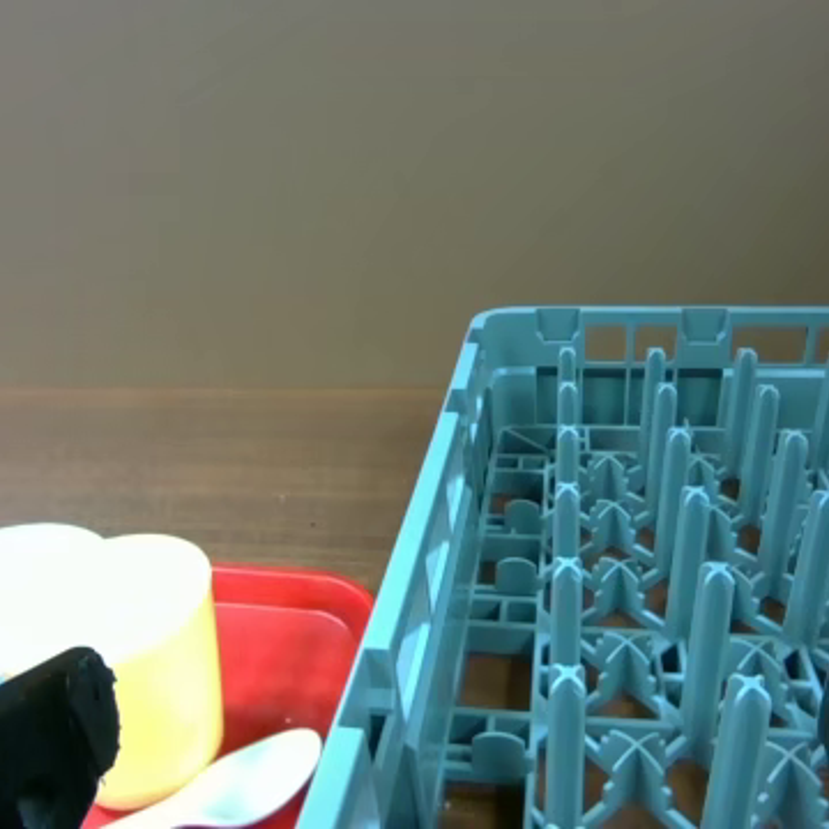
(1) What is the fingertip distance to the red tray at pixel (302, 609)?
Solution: 31.2 centimeters
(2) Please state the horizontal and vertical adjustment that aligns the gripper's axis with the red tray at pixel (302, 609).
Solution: left 8.7 centimeters, down 18.2 centimeters
